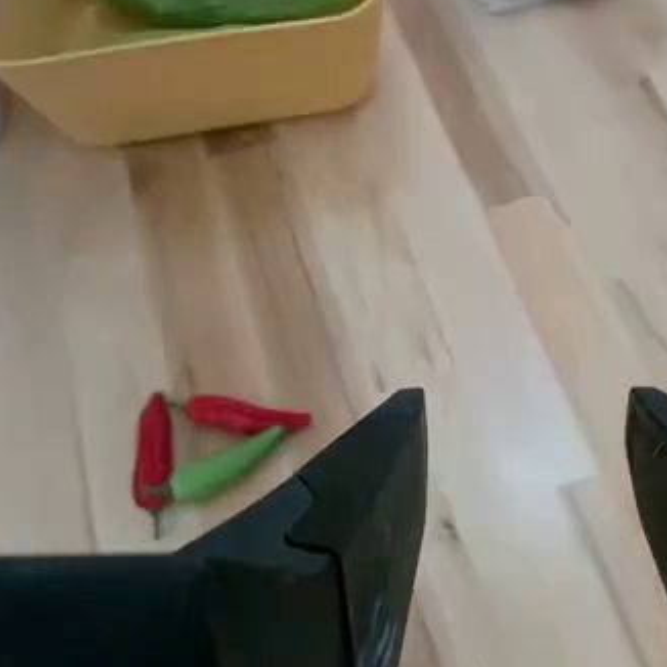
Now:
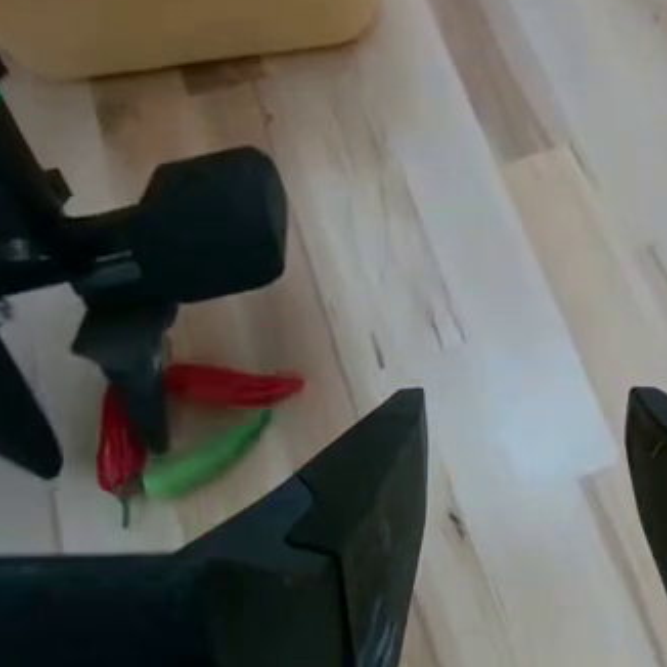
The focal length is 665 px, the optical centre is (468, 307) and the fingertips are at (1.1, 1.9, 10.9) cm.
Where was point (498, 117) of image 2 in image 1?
[482, 169]
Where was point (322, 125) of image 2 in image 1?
[325, 180]
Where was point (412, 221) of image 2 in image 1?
[406, 261]
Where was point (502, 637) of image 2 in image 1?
[494, 635]
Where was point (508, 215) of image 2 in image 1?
[492, 254]
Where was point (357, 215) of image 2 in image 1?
[356, 257]
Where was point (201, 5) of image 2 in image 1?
[221, 81]
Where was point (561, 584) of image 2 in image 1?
[547, 586]
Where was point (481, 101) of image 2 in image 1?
[467, 155]
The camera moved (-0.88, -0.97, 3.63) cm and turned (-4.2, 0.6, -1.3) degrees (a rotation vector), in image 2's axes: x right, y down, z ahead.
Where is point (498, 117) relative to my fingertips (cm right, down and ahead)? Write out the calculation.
Match in image 1: (482, 169)
Lens distortion: small
Without the rotation = (482, 169) rotated by (4.2, -0.6, 1.3) degrees = (479, 118)
Parallax in x = 479 - 498 = -19 px
Pixels from centre = 479 - 468 = 11 px
Depth = (focal length · move right - pixels from centre · move ahead) / parallax = (665 · (-0.88) - 11 · 3.63) / (-19) = (-585.2 - 39.93) / (-19) = -625.13 / (-19) = 32.9 cm
Right of the camera = (x - centre x) · depth / focal length = (498 - 468) · 32.9 / 665 = 1.5 cm
Down from the camera = (y - centre y) · depth / focal length = (117 - 307) · 32.9 / 665 = -9.4 cm
Offset = (right, down, depth) - fingertips = (1.5, -9.4, 32.9) - (1.1, 1.9, 10.9) = (0.4, -11.3, 22.0) cm
If I closed now, would that point be between the fingertips? no
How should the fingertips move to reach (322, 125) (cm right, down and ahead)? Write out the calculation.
Match in image 1: (325, 180)
Lens distortion: small
Without the rotation = (325, 180) rotated by (4.2, -0.6, 1.3) degrees = (319, 125)
Parallax in x = 319 - 322 = -3 px, too small to triangulate
Estimated depth ≈ 32.5 cm
Right of the camera = (x - centre x) · depth / focal length = (322 - 468) · 32.5 / 665 = -7.1 cm
Down from the camera = (y - centre y) · depth / focal length = (125 - 307) · 32.5 / 665 = -8.9 cm
Offset = (right, down, depth) - fingertips = (-7.1, -8.9, 32.5) - (1.1, 1.9, 10.9) = (-8.2, -10.8, 21.6) cm
If I closed now, would that point be between the fingertips? no
